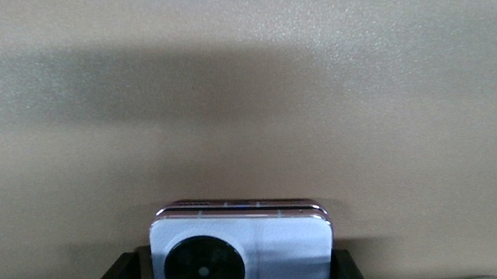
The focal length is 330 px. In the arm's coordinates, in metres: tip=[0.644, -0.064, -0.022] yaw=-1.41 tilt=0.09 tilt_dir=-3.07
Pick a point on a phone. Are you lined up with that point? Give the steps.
Phone: pixel (241, 266)
Where the gripper would land: (236, 256)
Error right in the picture ~ 0.004 m
Error up in the picture ~ 0.013 m (measured parallel to the ground, though from here the point appears below the landing spot)
Picture right, in the arm's axes = (cos(yaw), sin(yaw)) = (cos(-1.41), sin(-1.41)) = (0.160, -0.987)
Picture up, in the arm's axes = (-sin(yaw), cos(yaw)) = (0.987, 0.160)
Move = error right * picture right + error up * picture up = 0.004 * (0.160, -0.987) + 0.013 * (0.987, 0.160) = (0.013, -0.002) m
New position = tip + move = (0.644, -0.064) + (0.013, -0.002) = (0.657, -0.066) m
Length of the move = sqrt(0.013**2 + (-0.002)**2) = 0.013 m
Lined up (within 0.02 m)? 0.013 < 0.02, so yes
